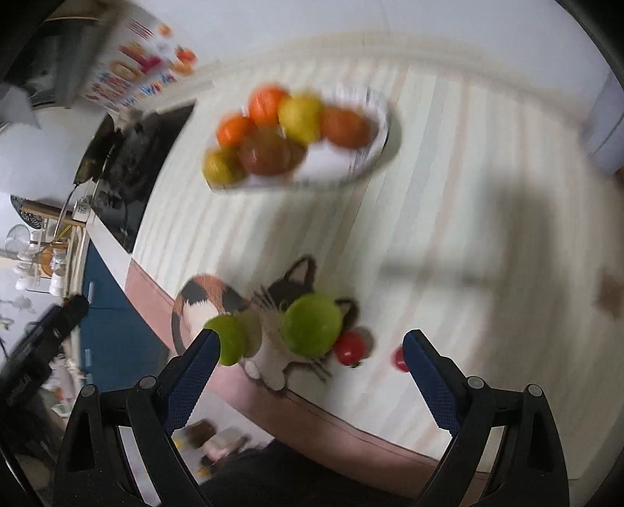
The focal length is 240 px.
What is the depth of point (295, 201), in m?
0.282
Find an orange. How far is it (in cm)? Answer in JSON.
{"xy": [234, 127], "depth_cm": 27.8}
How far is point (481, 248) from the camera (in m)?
0.192
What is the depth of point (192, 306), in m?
0.332
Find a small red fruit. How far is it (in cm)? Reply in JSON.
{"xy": [350, 347], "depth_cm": 21.1}
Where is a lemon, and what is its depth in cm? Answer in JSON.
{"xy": [300, 113], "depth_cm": 22.8}
